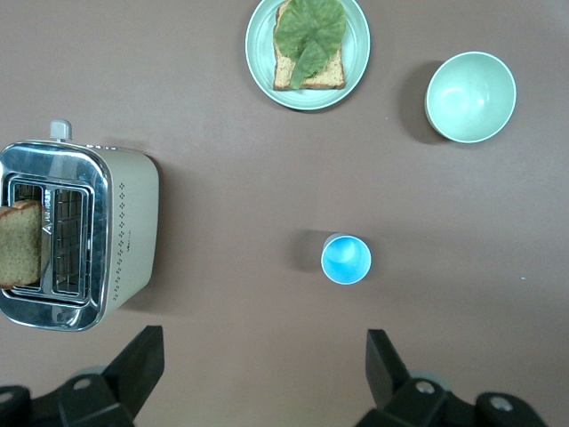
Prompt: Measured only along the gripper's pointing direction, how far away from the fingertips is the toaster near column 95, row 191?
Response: That'd be 27.6 centimetres.

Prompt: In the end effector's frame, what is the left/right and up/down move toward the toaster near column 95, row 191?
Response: You'd move 23.3 centimetres to the left and 7.1 centimetres up.

